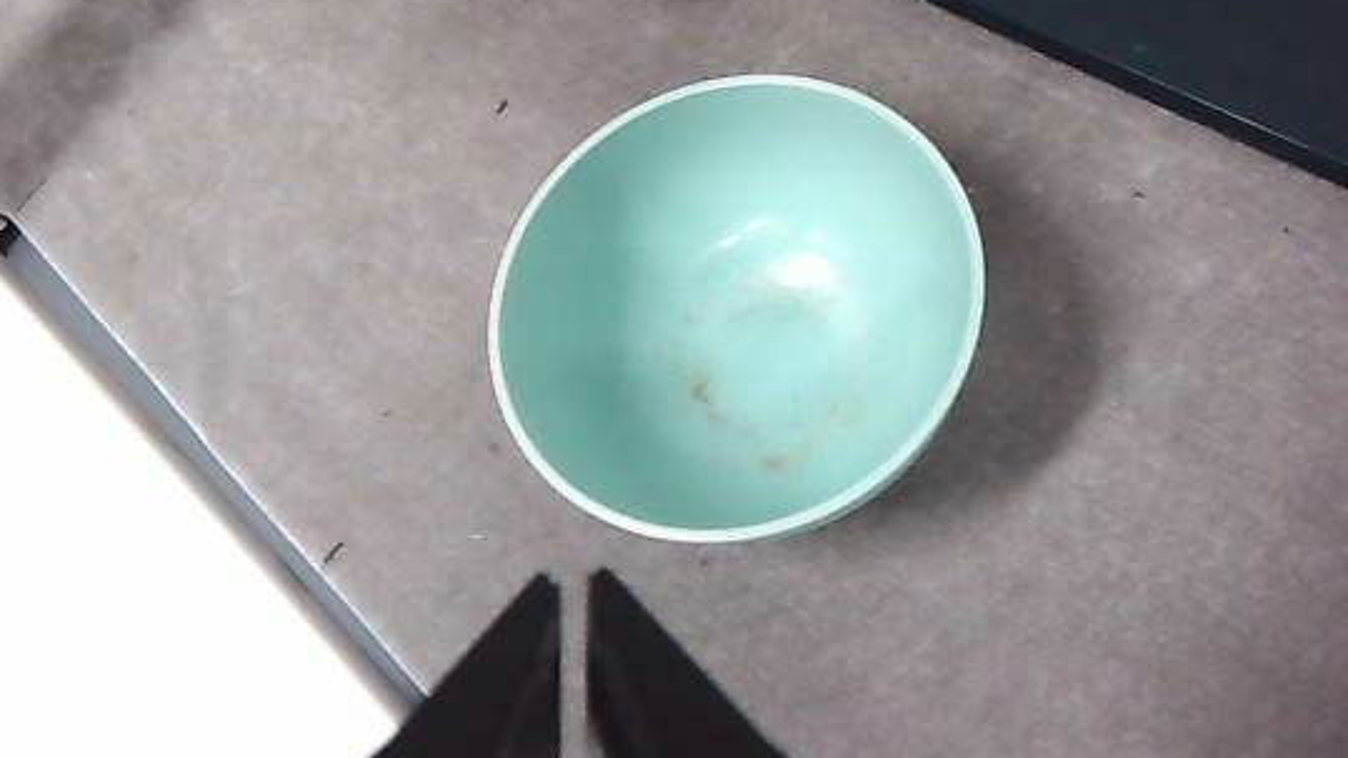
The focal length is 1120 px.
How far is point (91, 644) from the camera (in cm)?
36.9
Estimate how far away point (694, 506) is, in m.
0.29
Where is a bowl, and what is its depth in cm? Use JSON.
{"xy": [734, 328], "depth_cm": 32.1}
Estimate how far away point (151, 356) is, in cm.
40.7
